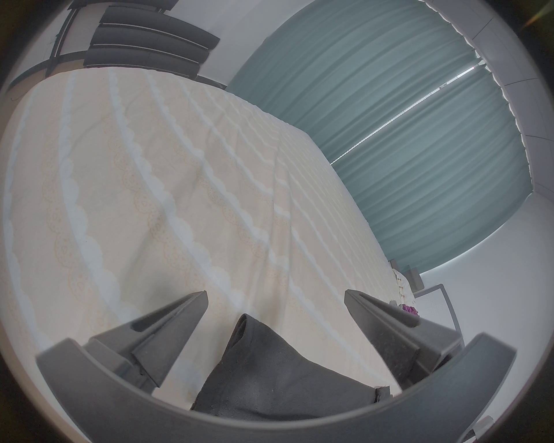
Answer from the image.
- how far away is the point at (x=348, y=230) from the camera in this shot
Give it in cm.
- Estimated at 52.2 cm.
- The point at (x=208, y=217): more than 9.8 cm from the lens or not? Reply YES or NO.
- YES
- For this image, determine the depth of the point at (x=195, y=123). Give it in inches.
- Looks like 8.1 in.
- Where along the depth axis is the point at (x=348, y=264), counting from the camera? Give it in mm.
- Around 377 mm.
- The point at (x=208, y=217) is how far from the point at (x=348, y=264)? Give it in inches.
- Roughly 14.6 in.
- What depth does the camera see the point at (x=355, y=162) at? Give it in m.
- Somewhere near 1.264 m.
